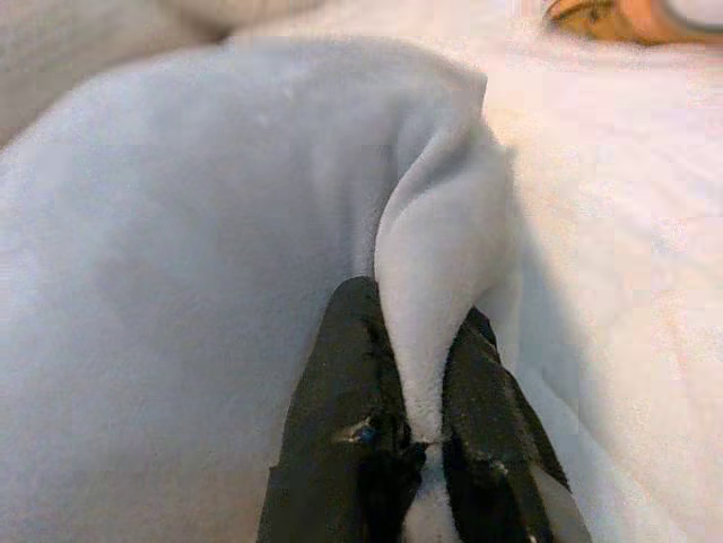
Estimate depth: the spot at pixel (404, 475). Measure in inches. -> 2.4 in
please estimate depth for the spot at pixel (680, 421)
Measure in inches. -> 6.7 in
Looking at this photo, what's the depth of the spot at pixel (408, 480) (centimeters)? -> 6.1 cm
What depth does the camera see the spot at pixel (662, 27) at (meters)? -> 0.348 m
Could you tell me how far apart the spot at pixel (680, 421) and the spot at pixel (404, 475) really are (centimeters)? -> 16.2 cm
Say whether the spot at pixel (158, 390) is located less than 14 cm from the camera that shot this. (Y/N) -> Y
